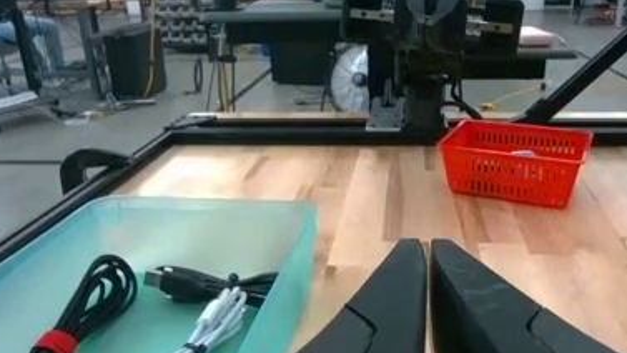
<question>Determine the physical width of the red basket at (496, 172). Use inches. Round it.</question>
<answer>6</answer>
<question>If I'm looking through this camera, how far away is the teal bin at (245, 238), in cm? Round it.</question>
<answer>51</answer>
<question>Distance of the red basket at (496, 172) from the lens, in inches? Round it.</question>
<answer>26</answer>
